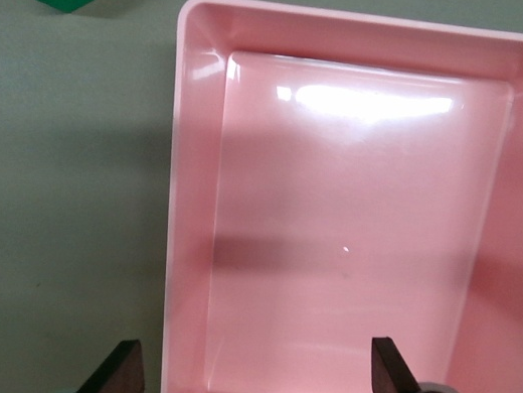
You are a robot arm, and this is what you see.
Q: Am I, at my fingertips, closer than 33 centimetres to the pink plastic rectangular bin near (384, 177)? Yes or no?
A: yes
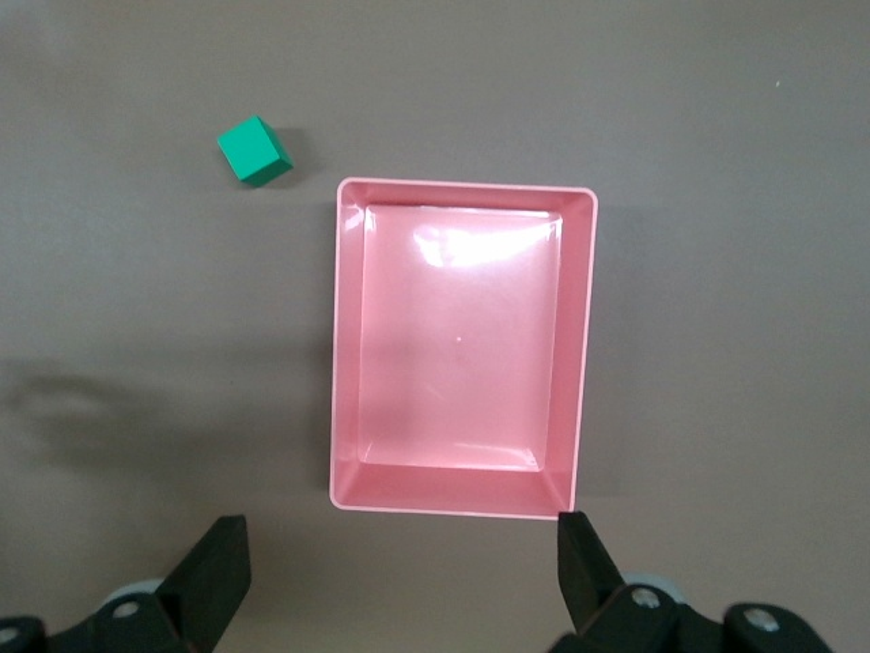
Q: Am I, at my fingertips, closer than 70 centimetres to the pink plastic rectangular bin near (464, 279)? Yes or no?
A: yes
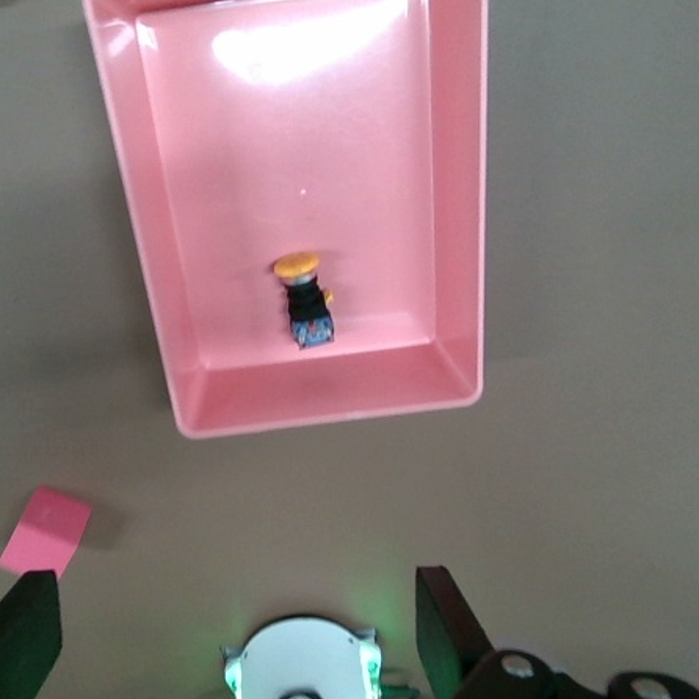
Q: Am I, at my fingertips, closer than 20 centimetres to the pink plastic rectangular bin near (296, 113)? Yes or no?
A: no
